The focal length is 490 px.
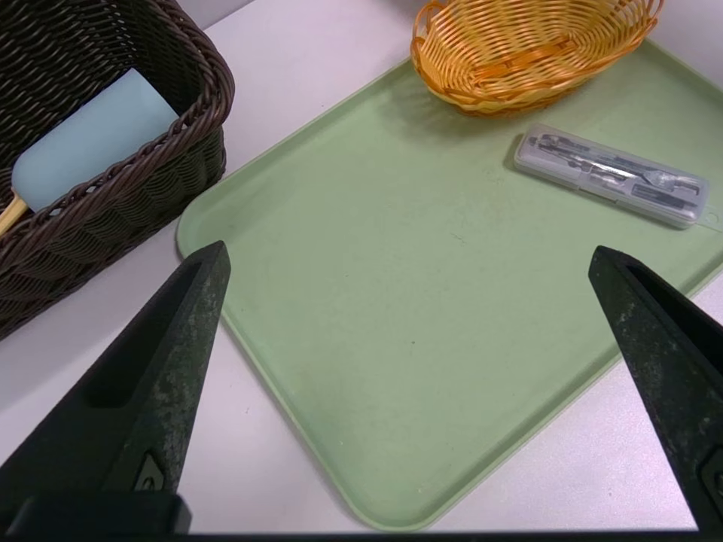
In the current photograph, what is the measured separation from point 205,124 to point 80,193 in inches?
3.06

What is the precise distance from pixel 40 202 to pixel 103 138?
5.5 cm

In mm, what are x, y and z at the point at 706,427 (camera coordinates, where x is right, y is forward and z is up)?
(57, 78, -26)

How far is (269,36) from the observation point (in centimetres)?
43.5

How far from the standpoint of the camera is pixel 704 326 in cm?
8.8

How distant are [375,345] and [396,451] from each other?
66mm

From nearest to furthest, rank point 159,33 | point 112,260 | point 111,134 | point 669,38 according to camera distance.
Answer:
point 111,134
point 159,33
point 112,260
point 669,38

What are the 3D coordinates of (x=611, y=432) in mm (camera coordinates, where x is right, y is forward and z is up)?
(146, 277, -94)

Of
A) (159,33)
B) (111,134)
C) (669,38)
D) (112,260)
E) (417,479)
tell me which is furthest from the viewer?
(669,38)

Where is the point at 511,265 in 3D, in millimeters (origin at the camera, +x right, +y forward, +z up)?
(101, 324, 4)

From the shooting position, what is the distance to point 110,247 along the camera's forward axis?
34.4 cm

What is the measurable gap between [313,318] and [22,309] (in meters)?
0.200

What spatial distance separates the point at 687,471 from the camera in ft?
0.275

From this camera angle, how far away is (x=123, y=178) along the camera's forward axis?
0.883 ft

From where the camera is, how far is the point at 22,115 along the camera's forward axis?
1.248 ft

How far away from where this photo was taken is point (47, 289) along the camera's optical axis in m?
0.334

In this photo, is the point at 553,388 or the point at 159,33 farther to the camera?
the point at 159,33

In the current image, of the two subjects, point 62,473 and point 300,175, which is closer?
point 62,473

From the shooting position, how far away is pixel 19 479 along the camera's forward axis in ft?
0.205

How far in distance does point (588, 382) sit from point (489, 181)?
0.500ft

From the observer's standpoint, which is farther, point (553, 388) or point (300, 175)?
point (300, 175)

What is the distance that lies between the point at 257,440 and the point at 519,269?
20.2cm

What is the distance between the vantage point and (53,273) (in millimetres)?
321
